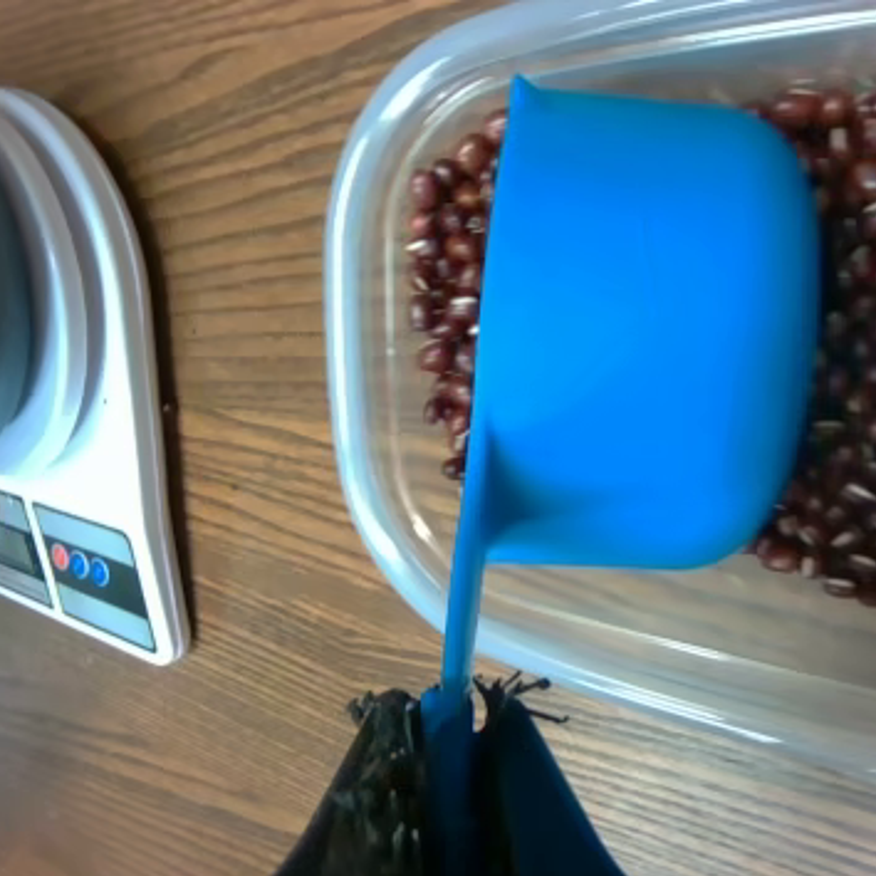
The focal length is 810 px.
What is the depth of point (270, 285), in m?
0.266
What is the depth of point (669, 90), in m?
0.140
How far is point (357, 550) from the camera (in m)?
0.270
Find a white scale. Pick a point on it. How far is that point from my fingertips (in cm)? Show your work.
Where the fingertips would meet: at (471, 736), depth: about 9.5 cm
White scale: at (60, 496), depth: about 32.2 cm
Forward = object depth - fingertip depth = 32.2 - 9.5 = 22.7 cm
Right of the fingertips: about -16.6 cm
Down from the fingertips: about -1.3 cm
Total distance = sqrt(forward^2 + right^2 + down^2) = sqrt(22.7^2 + (-16.6)^2 + (-1.3)^2) = 28.2 cm
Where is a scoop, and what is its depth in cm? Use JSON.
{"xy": [654, 325], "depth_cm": 11.3}
